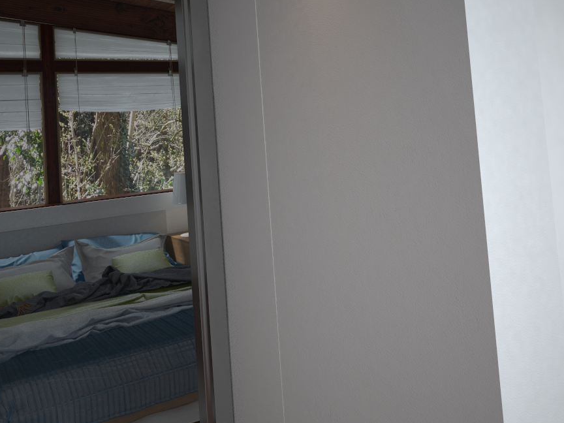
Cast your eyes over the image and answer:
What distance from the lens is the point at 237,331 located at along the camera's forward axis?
4.69ft

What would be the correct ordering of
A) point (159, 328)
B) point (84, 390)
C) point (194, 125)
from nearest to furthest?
point (194, 125), point (84, 390), point (159, 328)

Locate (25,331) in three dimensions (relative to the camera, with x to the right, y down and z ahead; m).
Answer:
(-1.46, 0.67, 3.41)

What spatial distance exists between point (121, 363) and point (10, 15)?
341cm

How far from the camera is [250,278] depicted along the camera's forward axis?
1343 millimetres

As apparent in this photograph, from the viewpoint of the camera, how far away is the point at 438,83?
2.62 ft

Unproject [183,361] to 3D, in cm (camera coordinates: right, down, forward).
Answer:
(-52, 78, 322)

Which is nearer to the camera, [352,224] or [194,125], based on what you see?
[352,224]

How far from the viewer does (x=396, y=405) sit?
98cm

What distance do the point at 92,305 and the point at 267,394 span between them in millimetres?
2763

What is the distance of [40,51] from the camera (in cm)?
494

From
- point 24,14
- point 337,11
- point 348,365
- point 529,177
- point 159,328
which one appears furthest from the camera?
point 24,14

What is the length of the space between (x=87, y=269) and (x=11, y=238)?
0.75m

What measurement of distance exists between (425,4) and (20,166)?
4.88 metres

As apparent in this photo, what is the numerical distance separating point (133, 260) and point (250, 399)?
135 inches

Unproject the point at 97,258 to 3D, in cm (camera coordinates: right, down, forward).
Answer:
(-148, 37, 471)

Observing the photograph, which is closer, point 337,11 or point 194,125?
point 337,11

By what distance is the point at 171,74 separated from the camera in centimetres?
559

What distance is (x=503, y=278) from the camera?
2.63 feet

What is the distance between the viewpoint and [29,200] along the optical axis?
16.6 feet

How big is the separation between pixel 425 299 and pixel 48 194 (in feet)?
15.8

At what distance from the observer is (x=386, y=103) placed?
2.93 feet

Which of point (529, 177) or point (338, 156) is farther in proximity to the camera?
point (338, 156)
